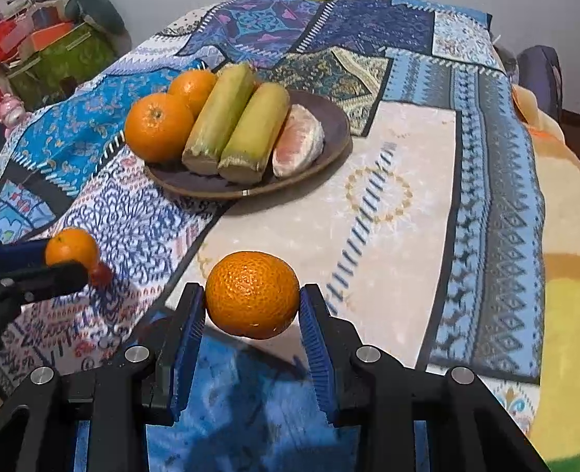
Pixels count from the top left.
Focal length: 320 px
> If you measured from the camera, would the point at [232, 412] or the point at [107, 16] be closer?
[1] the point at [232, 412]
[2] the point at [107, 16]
1
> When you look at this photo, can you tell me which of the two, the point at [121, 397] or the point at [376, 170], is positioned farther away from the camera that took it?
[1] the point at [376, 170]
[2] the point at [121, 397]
1
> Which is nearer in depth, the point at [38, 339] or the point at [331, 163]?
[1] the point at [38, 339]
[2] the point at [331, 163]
1
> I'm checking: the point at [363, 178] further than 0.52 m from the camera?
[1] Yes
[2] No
2
